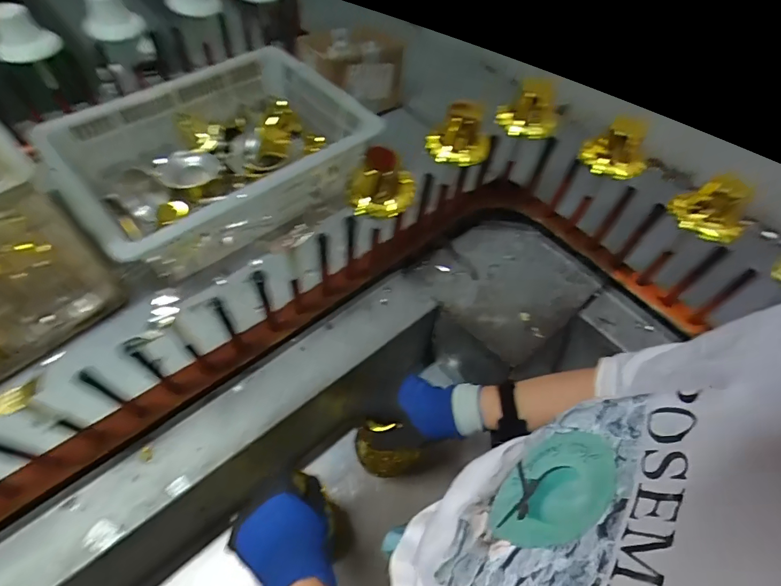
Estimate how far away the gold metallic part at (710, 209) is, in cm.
59.7
